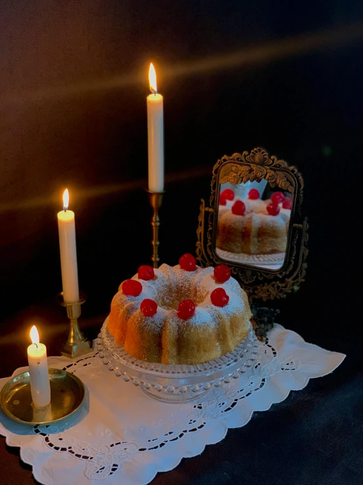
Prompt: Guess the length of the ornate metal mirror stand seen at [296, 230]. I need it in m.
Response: Somewhere around 0.30 metres.

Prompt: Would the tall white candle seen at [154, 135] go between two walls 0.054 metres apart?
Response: Yes

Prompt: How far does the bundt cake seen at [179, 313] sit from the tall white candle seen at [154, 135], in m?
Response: Around 0.30 metres, point to point.

